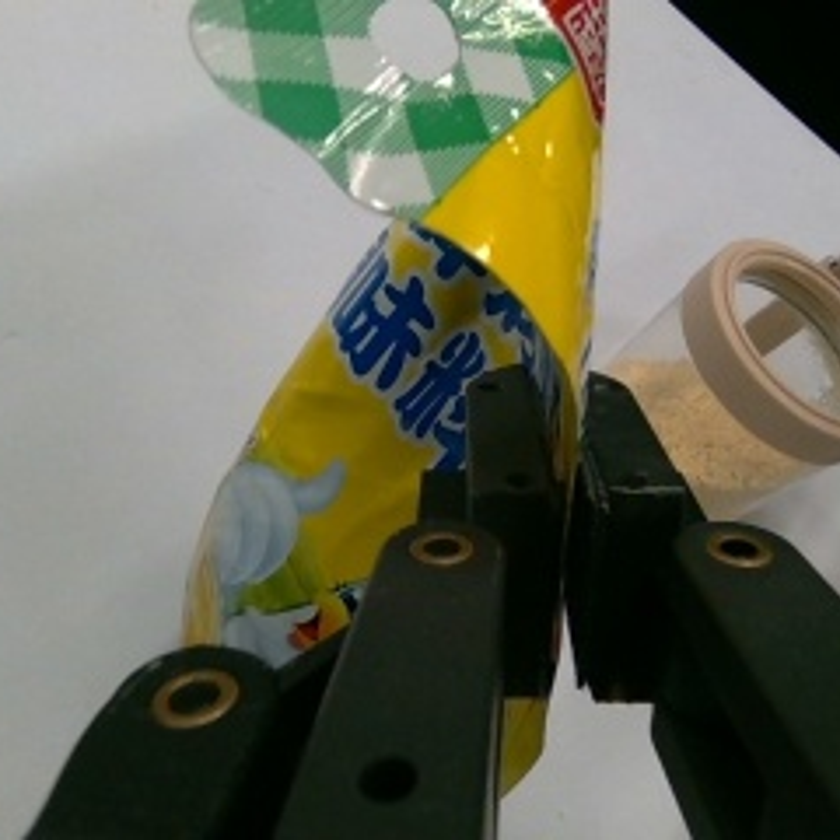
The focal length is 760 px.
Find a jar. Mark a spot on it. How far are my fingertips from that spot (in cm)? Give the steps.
Where the fingertips would meet: at (533, 433), depth ~ 11.2 cm
Jar: at (757, 369), depth ~ 22.5 cm
Forward = object depth - fingertip depth = 22.5 - 11.2 = 11.3 cm
Right of the fingertips ~ 7.7 cm
Down from the fingertips ~ -1.7 cm
Total distance = sqrt(forward**2 + right**2 + down**2) = sqrt(11.3**2 + 7.7**2 + (-1.7)**2) = 13.8 cm
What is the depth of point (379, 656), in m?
0.060
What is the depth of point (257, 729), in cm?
5.6
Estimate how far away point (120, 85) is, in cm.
30.3
